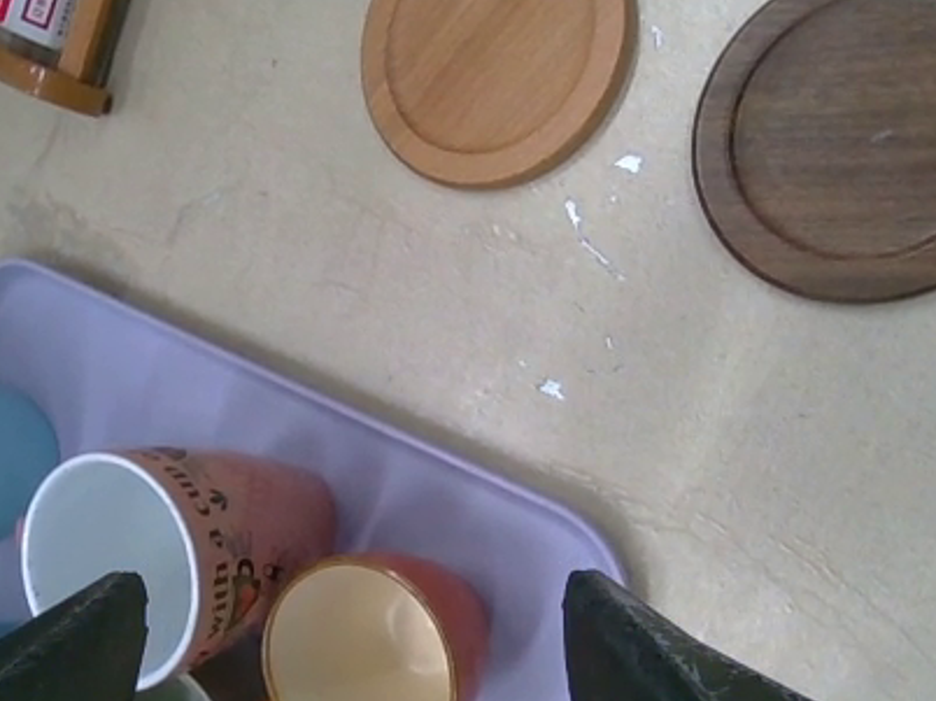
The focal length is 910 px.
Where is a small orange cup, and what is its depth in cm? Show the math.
Pixel: (357, 667)
Edges: (264, 633), (476, 694)
Apparent size = √((476 − 264)² + (694 − 633)²) = 221 px
Actual size ≈ 6.7 cm
Distance from the camera = focal length × actual size ÷ apparent size = 910 × 6.7 ÷ 221 = 27.6 cm
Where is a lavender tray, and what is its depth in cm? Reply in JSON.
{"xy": [415, 487], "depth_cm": 30.7}
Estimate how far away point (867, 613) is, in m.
0.247
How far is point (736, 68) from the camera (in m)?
0.247
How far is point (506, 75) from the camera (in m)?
0.279
